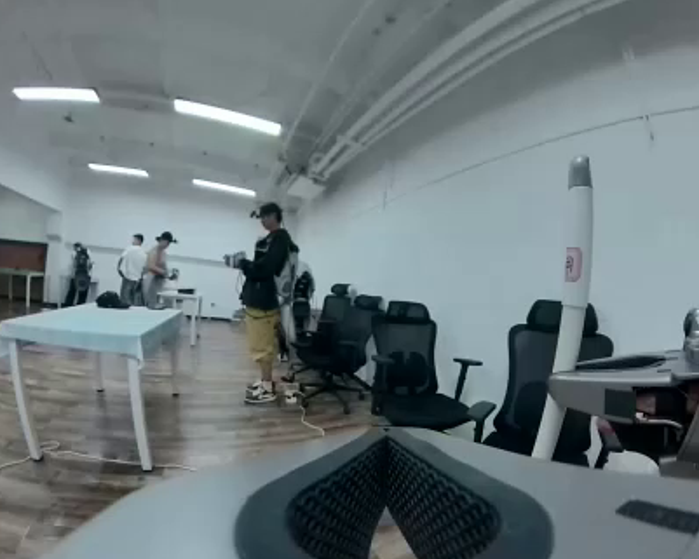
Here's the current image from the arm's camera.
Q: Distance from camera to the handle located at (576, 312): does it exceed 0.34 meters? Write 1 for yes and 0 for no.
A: 0
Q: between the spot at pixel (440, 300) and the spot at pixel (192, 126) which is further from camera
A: I'd go with the spot at pixel (192, 126).
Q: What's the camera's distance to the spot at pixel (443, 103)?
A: Around 2.29 meters.
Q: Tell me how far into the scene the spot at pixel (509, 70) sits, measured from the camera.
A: 1.58 meters or so.
